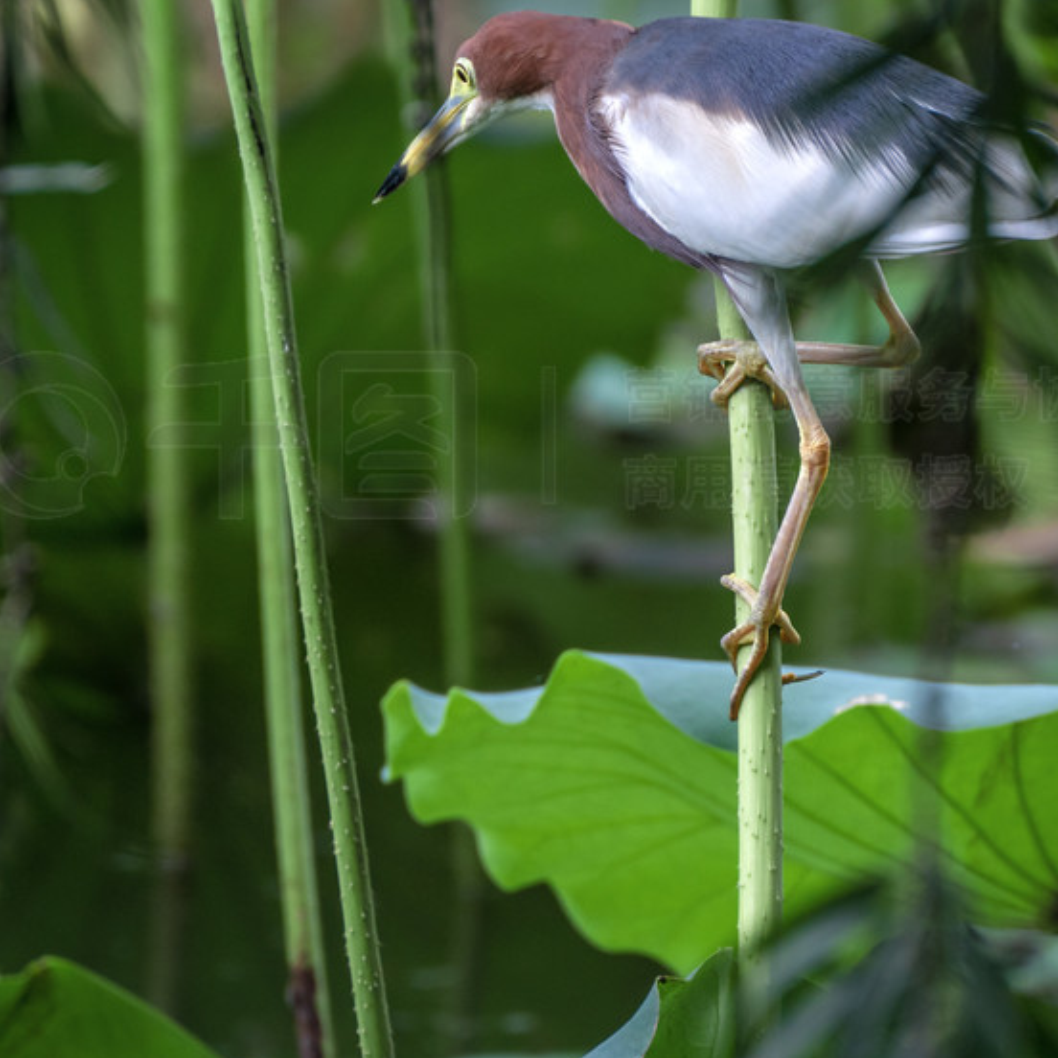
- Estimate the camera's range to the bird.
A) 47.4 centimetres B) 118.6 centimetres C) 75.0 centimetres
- C)
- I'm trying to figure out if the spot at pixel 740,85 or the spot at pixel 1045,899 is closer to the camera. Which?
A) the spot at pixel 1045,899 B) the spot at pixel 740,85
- B)
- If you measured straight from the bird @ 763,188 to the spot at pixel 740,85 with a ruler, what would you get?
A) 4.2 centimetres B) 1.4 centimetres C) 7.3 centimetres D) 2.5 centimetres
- A)
